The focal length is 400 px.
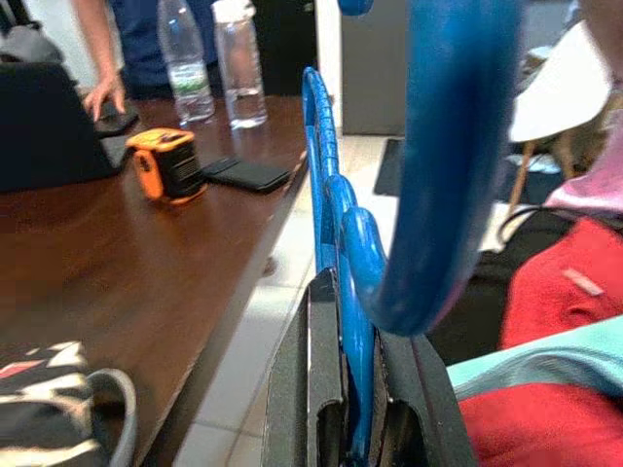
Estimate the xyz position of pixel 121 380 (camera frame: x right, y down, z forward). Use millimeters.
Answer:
(-134, 107, 276)

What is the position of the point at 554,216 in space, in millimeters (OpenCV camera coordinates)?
(301, -16, 485)

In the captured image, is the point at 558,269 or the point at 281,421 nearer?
the point at 281,421

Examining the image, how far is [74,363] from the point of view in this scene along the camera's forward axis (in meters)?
0.261

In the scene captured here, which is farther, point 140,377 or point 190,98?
point 190,98

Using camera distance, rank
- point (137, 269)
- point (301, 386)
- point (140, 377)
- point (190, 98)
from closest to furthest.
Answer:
point (301, 386) < point (140, 377) < point (137, 269) < point (190, 98)

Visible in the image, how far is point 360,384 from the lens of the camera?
0.231 feet

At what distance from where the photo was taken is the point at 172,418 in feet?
0.904

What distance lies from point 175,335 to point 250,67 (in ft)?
1.964

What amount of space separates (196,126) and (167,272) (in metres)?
0.531

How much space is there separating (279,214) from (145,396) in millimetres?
301

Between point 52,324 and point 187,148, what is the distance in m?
0.274

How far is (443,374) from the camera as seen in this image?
0.070 metres

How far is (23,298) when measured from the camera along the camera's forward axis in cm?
38.3

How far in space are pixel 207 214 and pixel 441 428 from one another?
480 mm

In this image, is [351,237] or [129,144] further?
[129,144]

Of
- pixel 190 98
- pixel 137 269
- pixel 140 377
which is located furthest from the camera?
pixel 190 98

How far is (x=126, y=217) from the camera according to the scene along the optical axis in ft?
1.695

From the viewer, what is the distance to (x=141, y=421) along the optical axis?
259mm

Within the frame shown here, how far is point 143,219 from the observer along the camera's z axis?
50.8 centimetres

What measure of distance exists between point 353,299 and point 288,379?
19mm

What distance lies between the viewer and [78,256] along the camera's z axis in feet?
1.455

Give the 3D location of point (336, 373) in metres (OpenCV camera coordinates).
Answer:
(0.004, 0.025, 0.068)
